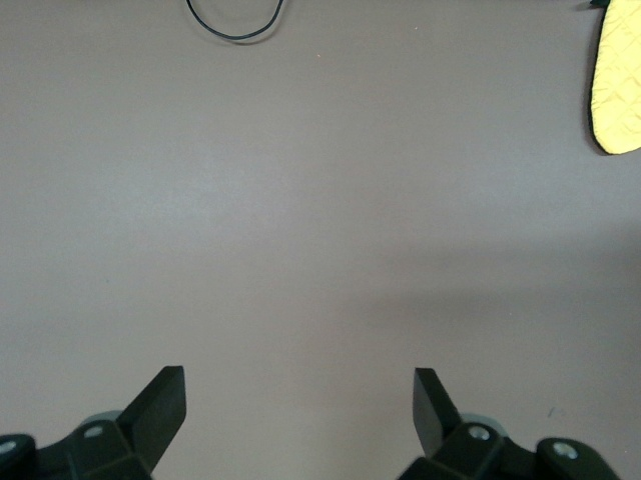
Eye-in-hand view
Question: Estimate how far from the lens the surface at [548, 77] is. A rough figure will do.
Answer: Approximately 0.60 m.

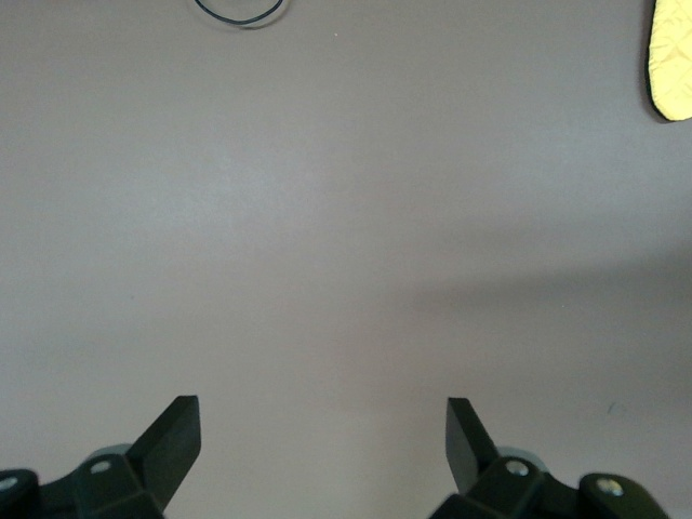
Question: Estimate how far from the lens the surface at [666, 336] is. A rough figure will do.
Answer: Approximately 0.62 m.

